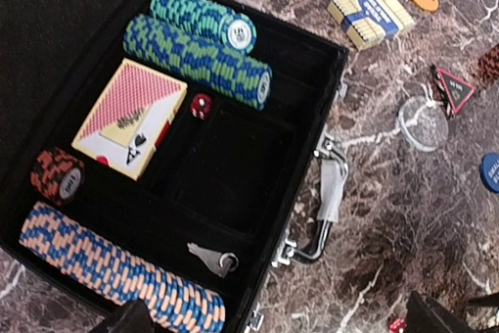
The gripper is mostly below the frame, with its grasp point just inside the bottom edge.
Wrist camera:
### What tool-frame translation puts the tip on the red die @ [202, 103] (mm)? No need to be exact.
Left by 62 mm; up by 3 mm; forward by 206 mm.

